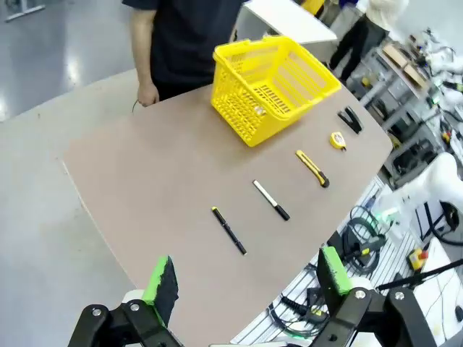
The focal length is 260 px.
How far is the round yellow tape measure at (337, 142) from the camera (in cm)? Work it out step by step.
Physical size ≈ 7.0 cm
Edges: (333, 132), (341, 150)
Apparent size = √((341 - 333)² + (150 - 132)²) = 20 px
Distance = focal length · physical size / apparent size = 260 · 7.0 / 20 = 91.0 cm
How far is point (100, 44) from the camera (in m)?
1.955
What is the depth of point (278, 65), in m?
0.842
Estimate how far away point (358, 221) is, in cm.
95.3
